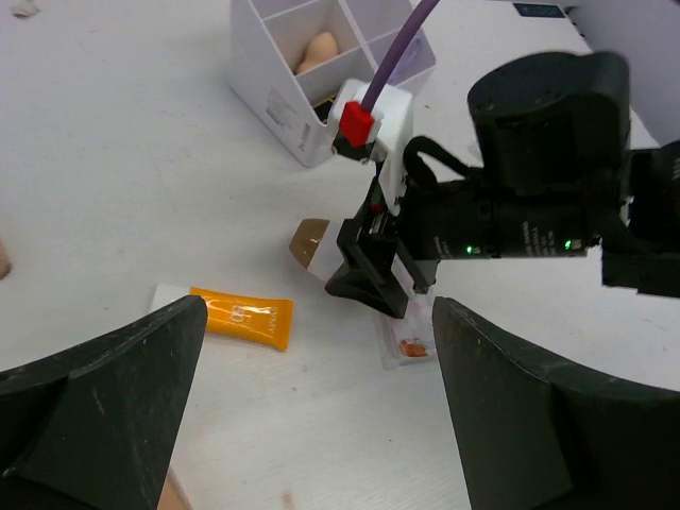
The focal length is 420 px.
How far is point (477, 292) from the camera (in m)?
0.447
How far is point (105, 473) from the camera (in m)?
0.088
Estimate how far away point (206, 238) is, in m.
0.392
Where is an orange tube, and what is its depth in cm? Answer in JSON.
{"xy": [262, 321], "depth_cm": 35.9}
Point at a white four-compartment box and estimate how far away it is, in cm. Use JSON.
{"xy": [272, 31], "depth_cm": 38.6}
